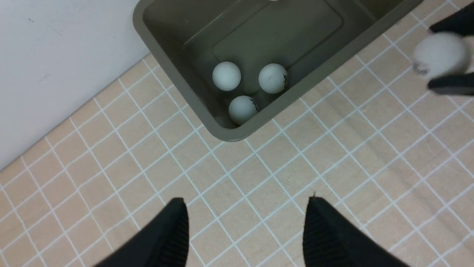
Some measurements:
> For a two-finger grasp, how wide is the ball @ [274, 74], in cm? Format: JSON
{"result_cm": 3.8}
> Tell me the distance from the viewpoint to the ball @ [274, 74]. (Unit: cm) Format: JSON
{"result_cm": 43.9}
